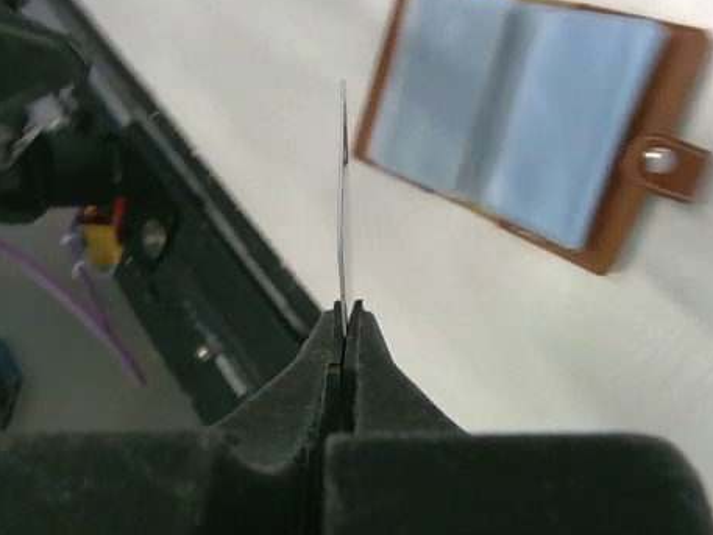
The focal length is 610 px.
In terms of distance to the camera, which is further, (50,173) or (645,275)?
(50,173)

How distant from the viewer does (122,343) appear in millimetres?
548

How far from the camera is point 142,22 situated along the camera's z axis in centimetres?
48.5

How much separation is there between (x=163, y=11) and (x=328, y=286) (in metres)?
0.263

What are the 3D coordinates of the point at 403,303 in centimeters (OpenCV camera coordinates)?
(2.6, 2.0, 33.8)

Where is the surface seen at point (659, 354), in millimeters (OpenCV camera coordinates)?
(126, 36, 252)

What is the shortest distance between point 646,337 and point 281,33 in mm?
277

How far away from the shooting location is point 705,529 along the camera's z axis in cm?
3.1

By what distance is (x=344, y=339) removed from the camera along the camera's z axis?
121mm

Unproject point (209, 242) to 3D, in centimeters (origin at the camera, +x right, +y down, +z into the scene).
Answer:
(-10.8, -1.9, 45.5)

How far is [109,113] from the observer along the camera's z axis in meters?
0.523

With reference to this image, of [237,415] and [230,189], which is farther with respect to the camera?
[230,189]

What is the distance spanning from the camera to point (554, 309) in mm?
280

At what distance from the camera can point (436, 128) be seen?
29.9 cm

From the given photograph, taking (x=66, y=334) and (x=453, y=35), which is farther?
(x=66, y=334)

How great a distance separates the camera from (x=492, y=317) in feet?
0.991

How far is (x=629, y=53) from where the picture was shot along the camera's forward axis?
230 millimetres

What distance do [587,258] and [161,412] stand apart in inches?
15.25

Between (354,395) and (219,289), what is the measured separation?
1.218 ft

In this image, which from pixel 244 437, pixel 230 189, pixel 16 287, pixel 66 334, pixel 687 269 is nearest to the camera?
pixel 244 437

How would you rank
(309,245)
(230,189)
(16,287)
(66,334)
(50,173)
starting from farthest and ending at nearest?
(16,287), (66,334), (50,173), (230,189), (309,245)

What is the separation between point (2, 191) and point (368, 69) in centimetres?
27.1

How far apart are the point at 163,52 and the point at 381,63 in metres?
0.228
